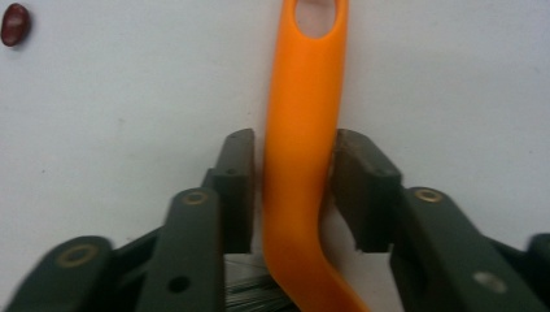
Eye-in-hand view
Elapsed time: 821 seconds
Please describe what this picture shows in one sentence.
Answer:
The picture shows an orange handle with a hole at its end positioned between two dark gripper fingers, with a small, dark reddish-brown bean in the upper left corner.
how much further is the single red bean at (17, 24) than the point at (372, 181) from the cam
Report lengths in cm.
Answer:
3.8 centimetres more distance.
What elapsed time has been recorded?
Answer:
821 seconds
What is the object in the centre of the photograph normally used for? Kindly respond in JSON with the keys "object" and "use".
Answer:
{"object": "orange handle", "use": "holding and manoeuvring a tool or utensil by hand"}
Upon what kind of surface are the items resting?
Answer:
The items are resting on a plain, whitish surface.
